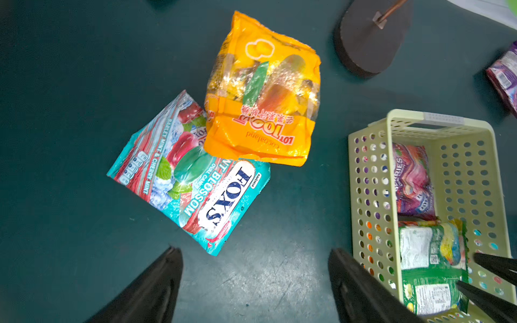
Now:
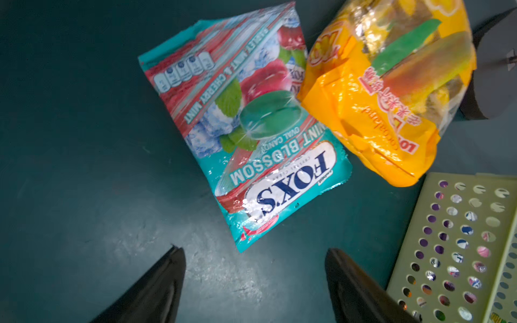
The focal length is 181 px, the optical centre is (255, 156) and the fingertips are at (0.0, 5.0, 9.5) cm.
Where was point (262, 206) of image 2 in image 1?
[212, 220]
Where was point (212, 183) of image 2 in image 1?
[176, 221]
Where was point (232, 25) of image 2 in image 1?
[151, 127]
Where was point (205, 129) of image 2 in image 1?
[157, 192]
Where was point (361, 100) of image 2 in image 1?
[241, 130]
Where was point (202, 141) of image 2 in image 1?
[158, 200]
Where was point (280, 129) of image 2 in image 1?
[202, 170]
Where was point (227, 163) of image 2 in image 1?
[179, 205]
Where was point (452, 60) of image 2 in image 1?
[294, 73]
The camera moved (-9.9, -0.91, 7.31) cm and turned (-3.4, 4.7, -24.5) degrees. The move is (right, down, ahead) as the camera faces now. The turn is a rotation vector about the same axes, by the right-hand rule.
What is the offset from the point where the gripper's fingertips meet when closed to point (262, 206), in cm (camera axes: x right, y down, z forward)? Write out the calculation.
In image 1: (212, 220)
Lens distortion: small
With the camera's turn undone = (212, 220) rotated by (3.4, -4.7, 24.5) degrees = (176, 183)
Shift in x = 176 − 262 = -86 px
Pixels from centre = 176 − 255 = -79 px
Depth = (focal length × move right − pixels from centre × move ahead) / shift = (181 × (-9.9) − (-79) × 7.31) / (-86) = (-1791.9 − (-577.49)) / (-86) = -1214.41 / (-86) = 14.1 cm
Right of the camera ≈ 0.5 cm
Down from the camera ≈ 3.6 cm
Offset = (right, down, depth) − fingertips = (0.5, 3.6, 14.1) − (0.0, 5.0, 9.5) = (0.5, -1.4, 4.6) cm
Would the fingertips close on that exact spot? no
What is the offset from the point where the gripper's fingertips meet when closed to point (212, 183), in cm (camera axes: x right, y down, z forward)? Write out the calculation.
In image 1: (176, 221)
Lens distortion: small
With the camera's turn undone = (176, 221) rotated by (3.4, -4.7, 24.5) degrees = (141, 169)
Shift in x = 141 − 212 = -71 px
Pixels from centre = 141 − 255 = -114 px
Depth = (focal length × move right − pixels from centre × move ahead) / shift = (181 × (-9.9) − (-114) × 7.31) / (-71) = (-1791.9 − (-833.34)) / (-71) = -958.56 / (-71) = 13.5 cm
Right of the camera = (x − centre x) × depth / focal length = (212 − 255) × 13.5 / 181 = -3.2 cm
Down from the camera = (y − centre y) × depth / focal length = (183 − 156) × 13.5 / 181 = 2.0 cm
Offset = (right, down, depth) − fingertips = (-3.2, 2.0, 13.5) − (0.0, 5.0, 9.5) = (-3.2, -3.0, 4.0) cm
Would the fingertips close on that exact spot? no
